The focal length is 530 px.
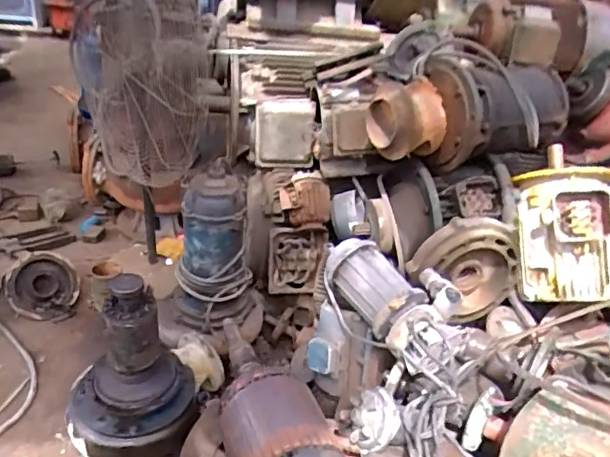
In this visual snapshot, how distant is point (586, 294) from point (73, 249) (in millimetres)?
2156

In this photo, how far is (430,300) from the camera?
1.41 metres

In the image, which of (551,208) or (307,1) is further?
(307,1)

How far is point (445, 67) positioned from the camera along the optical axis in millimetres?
1429

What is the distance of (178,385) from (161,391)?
0.05m

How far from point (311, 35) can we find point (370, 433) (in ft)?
4.81

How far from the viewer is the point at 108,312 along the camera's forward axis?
1.28 meters

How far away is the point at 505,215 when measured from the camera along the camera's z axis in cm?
155.6

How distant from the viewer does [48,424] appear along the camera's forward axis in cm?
155.4

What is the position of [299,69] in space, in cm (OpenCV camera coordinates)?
(-1.9, -59.0, 194.6)

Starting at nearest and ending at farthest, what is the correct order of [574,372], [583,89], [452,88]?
1. [574,372]
2. [452,88]
3. [583,89]

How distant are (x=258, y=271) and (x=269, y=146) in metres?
0.49

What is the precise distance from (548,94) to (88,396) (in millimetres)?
1538

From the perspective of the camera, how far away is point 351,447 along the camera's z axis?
139.3 centimetres

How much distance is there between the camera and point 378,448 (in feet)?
4.24

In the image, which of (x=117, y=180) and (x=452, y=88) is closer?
(x=452, y=88)

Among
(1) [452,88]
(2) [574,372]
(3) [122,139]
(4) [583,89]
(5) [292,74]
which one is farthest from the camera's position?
(3) [122,139]

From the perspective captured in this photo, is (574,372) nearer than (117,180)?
Yes

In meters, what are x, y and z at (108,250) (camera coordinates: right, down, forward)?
(-0.917, 0.102, 2.450)

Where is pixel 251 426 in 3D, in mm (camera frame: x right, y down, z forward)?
(-117, 437, 1160)

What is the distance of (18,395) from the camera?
1688mm

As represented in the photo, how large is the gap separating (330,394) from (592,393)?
0.72m

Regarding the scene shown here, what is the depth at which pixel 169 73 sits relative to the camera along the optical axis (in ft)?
5.35
